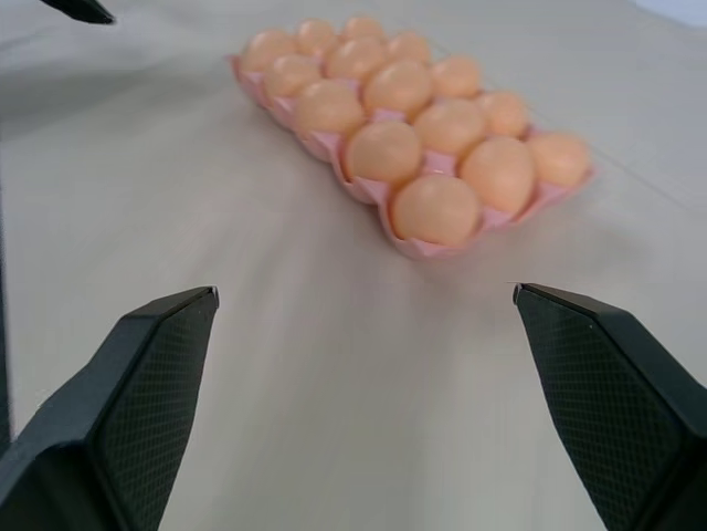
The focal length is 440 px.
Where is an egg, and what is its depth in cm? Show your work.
Position in the image: (499, 170)
Edges: (479, 145), (528, 201)
Apparent size = √((528 − 479)² + (201 − 145)²) = 74 px
True size ≈ 3.9 cm
Distance from the camera = focal length × true size / apparent size = 440 × 3.9 / 74 = 23.2 cm
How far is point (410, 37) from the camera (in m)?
0.308
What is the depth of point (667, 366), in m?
0.063
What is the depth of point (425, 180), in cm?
20.8
